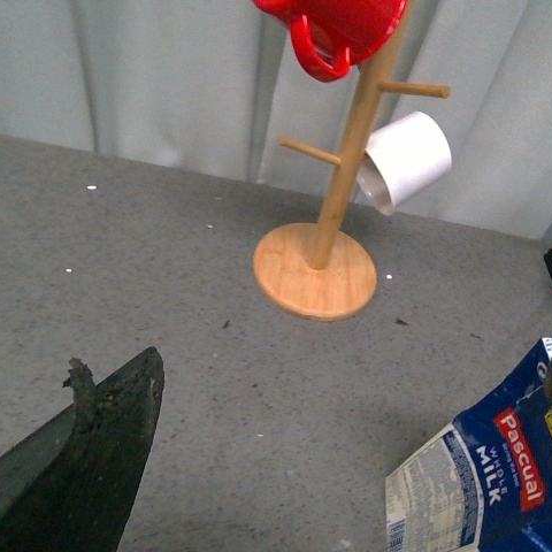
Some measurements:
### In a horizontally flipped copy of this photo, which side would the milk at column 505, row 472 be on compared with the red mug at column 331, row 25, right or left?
Left

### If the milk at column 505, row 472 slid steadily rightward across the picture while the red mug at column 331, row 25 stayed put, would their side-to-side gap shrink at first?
No

